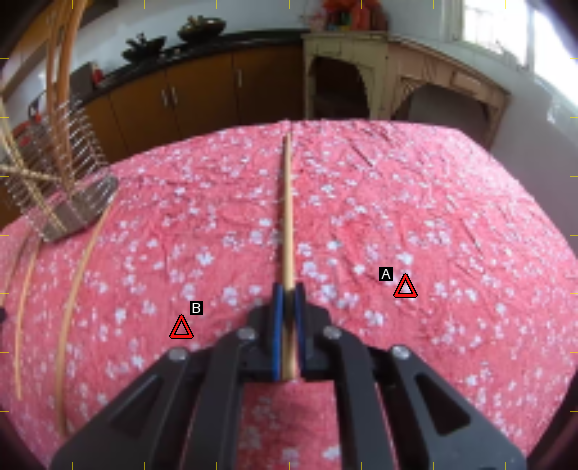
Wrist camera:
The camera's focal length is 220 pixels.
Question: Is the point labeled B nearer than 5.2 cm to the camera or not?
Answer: no

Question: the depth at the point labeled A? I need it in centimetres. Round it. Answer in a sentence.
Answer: Along the camera's viewing axis, the point labeled A is 13 cm out.

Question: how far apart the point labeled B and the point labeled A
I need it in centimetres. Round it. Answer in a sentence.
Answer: The actual distance between the point labeled B and the point labeled A is close to 14 cm.

